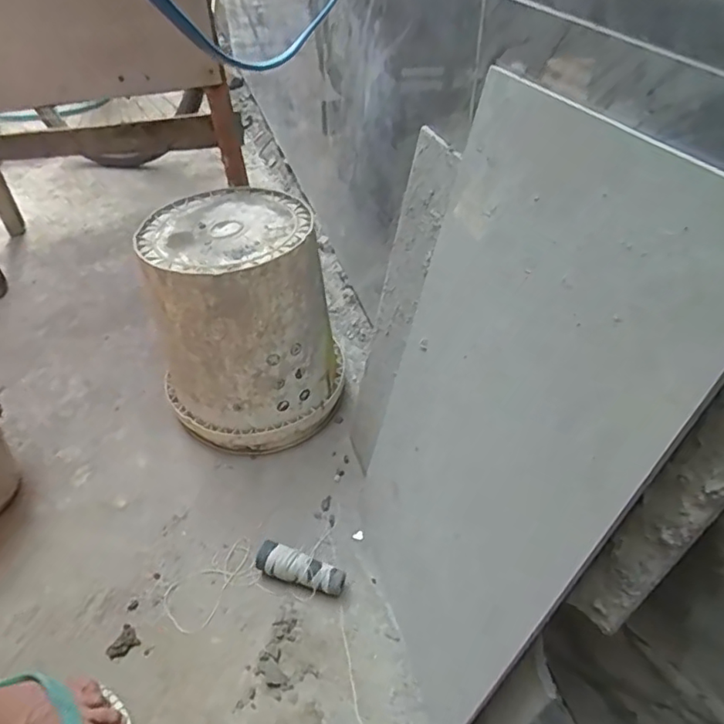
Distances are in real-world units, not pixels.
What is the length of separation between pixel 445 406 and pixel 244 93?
2.082 meters

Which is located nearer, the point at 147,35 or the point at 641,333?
the point at 641,333

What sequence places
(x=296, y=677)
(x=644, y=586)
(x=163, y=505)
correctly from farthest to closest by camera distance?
(x=163, y=505) → (x=296, y=677) → (x=644, y=586)

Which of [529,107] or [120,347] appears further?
[120,347]

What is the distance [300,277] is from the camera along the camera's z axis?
2.674 ft

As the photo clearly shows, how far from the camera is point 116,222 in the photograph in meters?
1.572

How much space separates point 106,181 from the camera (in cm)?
181.9

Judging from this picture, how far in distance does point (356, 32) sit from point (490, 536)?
72.8 centimetres

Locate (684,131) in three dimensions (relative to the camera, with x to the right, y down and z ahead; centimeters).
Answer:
(18.1, -12.9, 31.3)

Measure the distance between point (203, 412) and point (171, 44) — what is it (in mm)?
727

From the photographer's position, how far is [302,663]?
67.4 cm

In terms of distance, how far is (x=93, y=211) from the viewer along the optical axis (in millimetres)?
1660

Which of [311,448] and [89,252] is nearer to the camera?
[311,448]

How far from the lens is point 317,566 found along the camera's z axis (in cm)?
73.5

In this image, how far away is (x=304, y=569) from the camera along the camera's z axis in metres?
0.728

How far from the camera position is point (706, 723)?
399 mm

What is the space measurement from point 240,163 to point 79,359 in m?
0.587

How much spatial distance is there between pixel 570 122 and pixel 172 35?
0.955 metres

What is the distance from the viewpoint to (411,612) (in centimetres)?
69.3

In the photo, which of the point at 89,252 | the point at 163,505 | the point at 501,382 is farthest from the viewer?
the point at 89,252

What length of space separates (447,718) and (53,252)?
56.35 inches

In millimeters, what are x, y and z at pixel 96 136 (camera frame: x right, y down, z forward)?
(-704, -599, 1478)

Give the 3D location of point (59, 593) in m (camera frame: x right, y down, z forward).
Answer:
(-0.416, 0.318, 0.764)
